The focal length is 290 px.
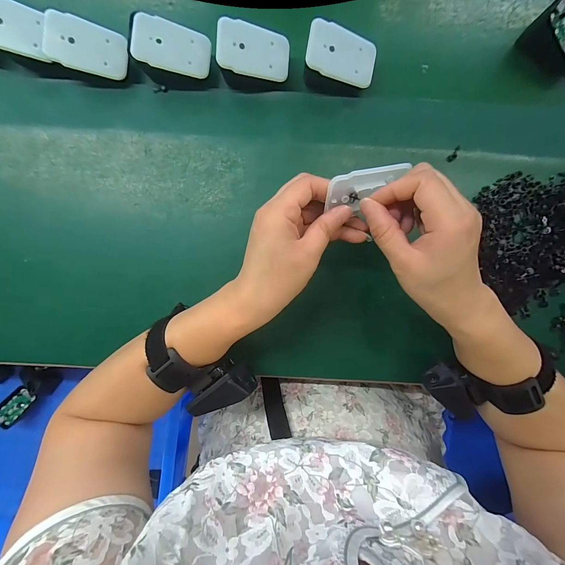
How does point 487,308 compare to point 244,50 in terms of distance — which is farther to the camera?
point 244,50

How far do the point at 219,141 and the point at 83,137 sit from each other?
5.40 inches

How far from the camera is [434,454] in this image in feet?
1.211

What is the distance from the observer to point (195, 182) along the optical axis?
299 mm

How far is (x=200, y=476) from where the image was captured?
0.667 ft

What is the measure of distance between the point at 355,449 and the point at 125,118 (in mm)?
386

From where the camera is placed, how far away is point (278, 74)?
0.919 feet

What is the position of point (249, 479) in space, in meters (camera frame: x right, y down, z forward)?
(-0.024, 0.143, 0.209)

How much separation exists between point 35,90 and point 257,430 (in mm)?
436

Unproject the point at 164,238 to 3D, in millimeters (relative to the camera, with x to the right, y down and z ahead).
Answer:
(-123, -46, 299)

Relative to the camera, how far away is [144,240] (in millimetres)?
301

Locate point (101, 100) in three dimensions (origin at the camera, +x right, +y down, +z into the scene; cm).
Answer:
(-18.8, -18.9, 29.7)

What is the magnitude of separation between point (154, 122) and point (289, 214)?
202 millimetres

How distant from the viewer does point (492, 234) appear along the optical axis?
0.298 meters

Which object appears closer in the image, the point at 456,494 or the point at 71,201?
the point at 456,494

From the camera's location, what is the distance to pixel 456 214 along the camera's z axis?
0.603 feet

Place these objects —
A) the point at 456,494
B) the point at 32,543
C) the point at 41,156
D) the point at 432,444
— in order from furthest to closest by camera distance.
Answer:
the point at 432,444 → the point at 41,156 → the point at 456,494 → the point at 32,543

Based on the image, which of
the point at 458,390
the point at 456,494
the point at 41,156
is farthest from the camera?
the point at 41,156

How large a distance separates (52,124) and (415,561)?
18.39 inches

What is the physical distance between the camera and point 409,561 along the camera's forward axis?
16.6cm

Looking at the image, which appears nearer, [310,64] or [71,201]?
[310,64]

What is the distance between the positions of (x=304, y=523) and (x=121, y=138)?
0.370 meters

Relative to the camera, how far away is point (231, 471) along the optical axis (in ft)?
0.695
